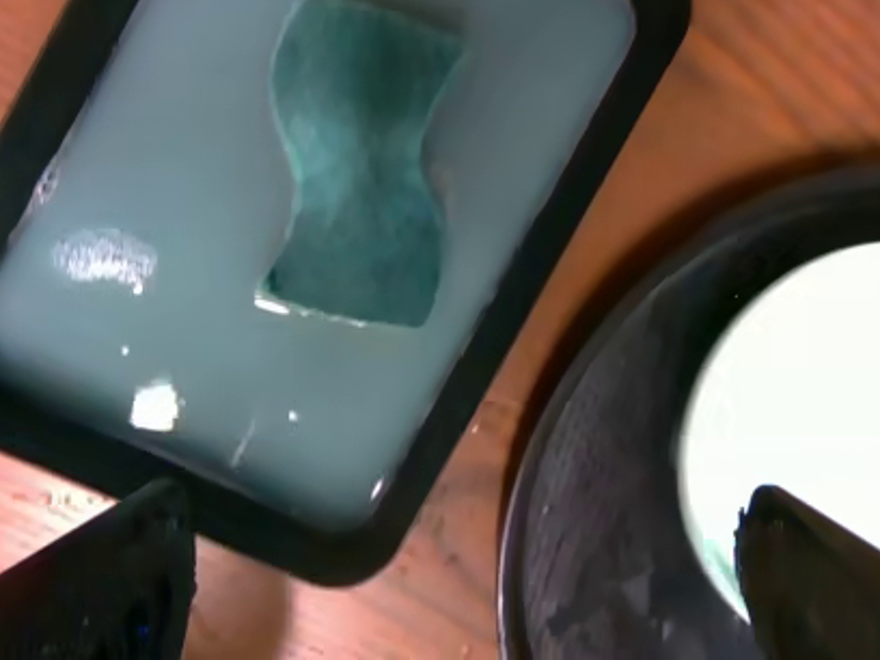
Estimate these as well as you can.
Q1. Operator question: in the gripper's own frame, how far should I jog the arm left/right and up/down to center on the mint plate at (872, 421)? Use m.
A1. right by 0.189 metres, down by 0.133 metres

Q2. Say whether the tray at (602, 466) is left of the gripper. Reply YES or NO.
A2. NO

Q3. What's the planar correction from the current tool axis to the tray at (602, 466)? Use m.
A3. right by 0.061 metres, down by 0.142 metres

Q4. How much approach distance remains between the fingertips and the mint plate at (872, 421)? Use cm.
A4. roughly 19.1 centimetres

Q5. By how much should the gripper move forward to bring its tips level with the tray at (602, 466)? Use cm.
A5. roughly 17.1 centimetres

